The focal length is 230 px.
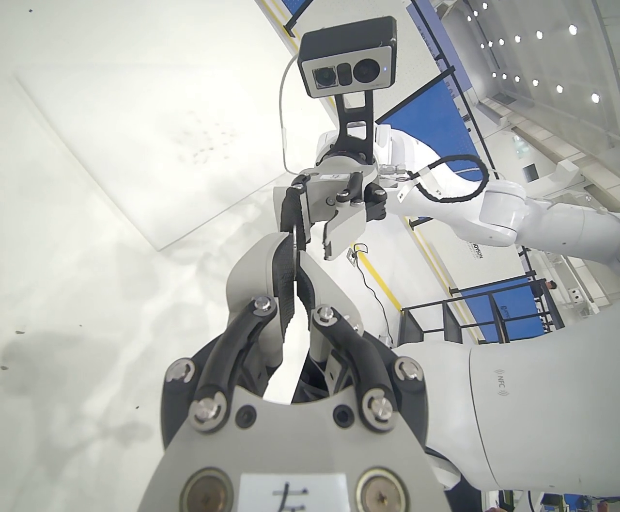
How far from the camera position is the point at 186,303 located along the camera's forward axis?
0.23 metres

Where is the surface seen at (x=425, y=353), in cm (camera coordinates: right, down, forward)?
(23.6, 18.4, 43.4)

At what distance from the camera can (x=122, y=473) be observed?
0.16 metres

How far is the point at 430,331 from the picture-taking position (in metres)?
2.51

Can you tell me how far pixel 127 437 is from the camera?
0.17m

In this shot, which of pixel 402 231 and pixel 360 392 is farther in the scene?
pixel 402 231

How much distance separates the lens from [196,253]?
255 millimetres

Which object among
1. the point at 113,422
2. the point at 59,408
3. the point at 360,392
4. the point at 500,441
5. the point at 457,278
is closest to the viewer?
the point at 360,392

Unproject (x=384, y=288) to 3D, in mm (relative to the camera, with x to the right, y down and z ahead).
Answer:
(826, 310, 2300)

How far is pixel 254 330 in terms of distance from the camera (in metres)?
0.08

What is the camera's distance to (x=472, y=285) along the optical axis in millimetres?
3761

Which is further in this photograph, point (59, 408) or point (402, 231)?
point (402, 231)

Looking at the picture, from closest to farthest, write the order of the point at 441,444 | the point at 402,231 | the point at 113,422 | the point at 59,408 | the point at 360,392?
1. the point at 360,392
2. the point at 59,408
3. the point at 113,422
4. the point at 441,444
5. the point at 402,231

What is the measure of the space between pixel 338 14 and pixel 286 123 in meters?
2.77

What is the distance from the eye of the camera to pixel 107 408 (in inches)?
6.50

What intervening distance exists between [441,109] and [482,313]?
10.349ft

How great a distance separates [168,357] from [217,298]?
0.07 meters

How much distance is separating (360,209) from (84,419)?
0.829 feet

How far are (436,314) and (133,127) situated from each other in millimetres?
3390

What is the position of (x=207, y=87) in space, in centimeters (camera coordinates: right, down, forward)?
(-14.1, -25.2, 33.5)

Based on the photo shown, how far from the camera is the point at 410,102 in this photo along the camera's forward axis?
2444 millimetres

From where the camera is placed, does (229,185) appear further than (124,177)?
Yes

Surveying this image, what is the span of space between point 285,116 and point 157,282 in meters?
0.43
